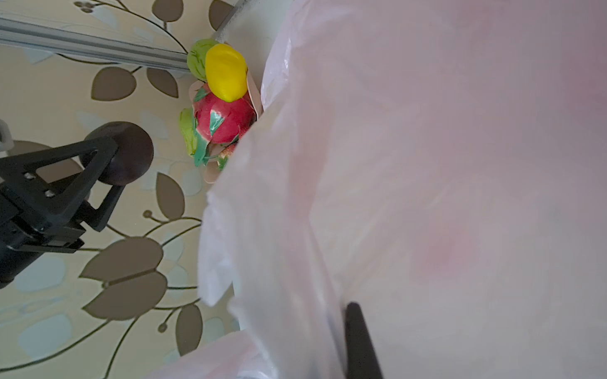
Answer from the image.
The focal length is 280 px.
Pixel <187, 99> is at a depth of 0.78 m.
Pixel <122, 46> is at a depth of 0.67 m.
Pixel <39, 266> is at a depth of 0.59 m.
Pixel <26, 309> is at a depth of 0.57 m.
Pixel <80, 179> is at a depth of 0.28 m.
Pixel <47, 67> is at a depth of 0.62 m.
